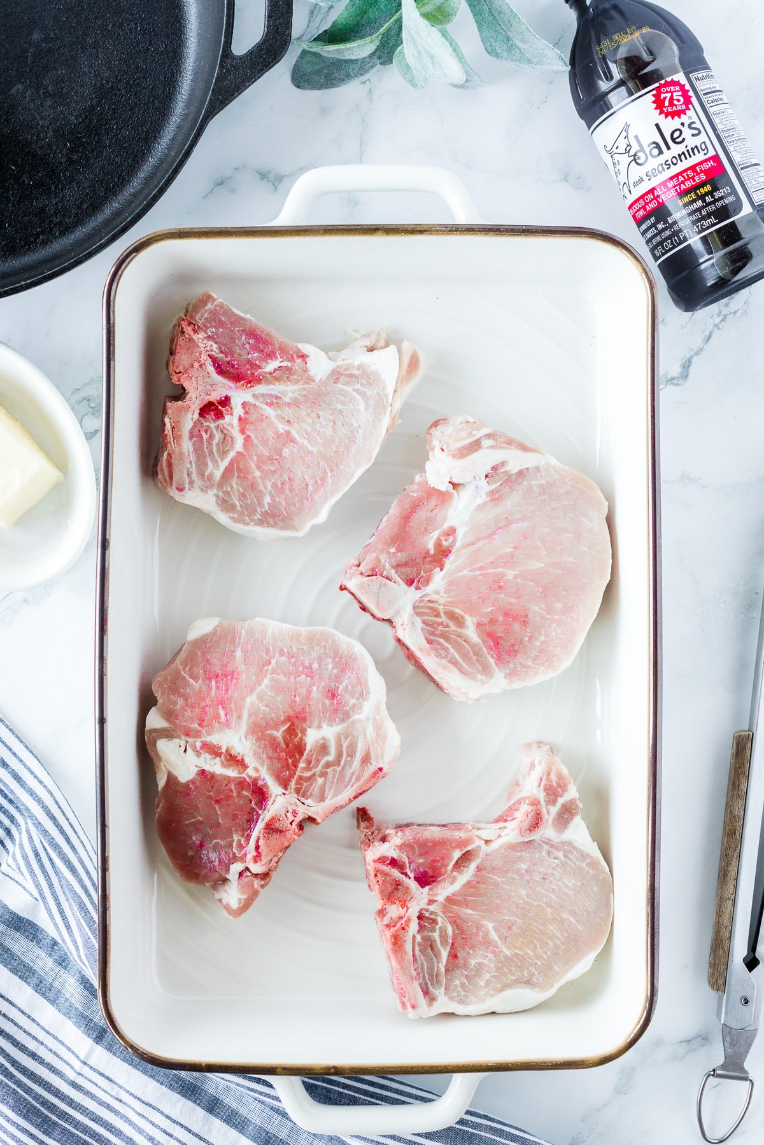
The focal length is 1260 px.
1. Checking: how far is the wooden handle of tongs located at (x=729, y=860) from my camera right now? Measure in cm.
It's roughly 57.7 centimetres from the lens.
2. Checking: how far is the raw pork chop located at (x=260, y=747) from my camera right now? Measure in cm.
It's roughly 55.4 centimetres from the lens.
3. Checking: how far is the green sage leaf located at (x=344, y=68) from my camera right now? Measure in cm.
It's roughly 57.1 centimetres from the lens.
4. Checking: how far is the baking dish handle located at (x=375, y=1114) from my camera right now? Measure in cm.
It's roughly 54.6 centimetres from the lens.
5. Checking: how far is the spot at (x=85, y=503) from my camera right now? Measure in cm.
It's roughly 57.2 centimetres from the lens.
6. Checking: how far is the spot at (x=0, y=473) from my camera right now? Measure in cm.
It's roughly 56.3 centimetres from the lens.
